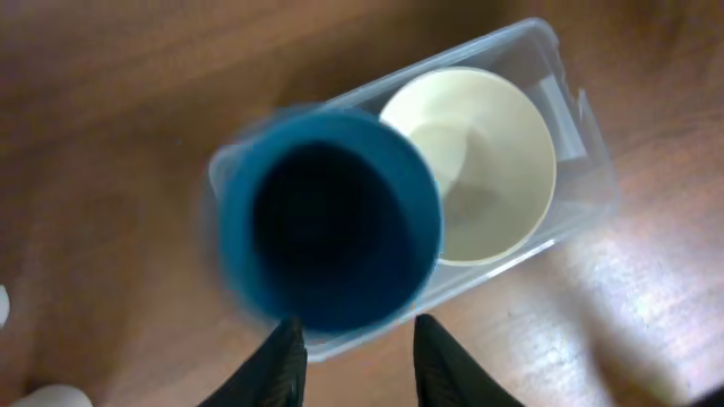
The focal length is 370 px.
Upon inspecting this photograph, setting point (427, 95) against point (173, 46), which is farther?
point (173, 46)

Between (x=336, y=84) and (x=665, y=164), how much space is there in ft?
1.327

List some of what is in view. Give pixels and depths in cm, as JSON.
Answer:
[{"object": "bowl", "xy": [487, 158], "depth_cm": 37.6}, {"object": "container", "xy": [567, 102], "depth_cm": 33.3}]

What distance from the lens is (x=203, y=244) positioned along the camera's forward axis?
380mm

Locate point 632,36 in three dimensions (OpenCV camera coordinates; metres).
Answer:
(0.322, -0.201, 0.434)

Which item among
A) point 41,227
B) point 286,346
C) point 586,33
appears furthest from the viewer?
point 586,33

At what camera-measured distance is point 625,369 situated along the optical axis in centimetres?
43.4

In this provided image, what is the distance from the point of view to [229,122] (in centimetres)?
38.3

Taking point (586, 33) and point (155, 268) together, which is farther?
point (586, 33)

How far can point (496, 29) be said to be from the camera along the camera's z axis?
41.5 cm

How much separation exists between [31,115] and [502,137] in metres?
0.468

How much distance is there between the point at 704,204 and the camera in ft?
1.457

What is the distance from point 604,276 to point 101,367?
56.1 centimetres

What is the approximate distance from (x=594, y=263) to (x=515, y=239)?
7.21 inches

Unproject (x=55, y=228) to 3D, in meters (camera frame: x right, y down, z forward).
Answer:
(-0.308, 0.025, 0.364)

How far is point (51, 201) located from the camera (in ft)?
1.195

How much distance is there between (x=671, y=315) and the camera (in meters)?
0.440

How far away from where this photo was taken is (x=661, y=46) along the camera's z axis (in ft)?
1.437
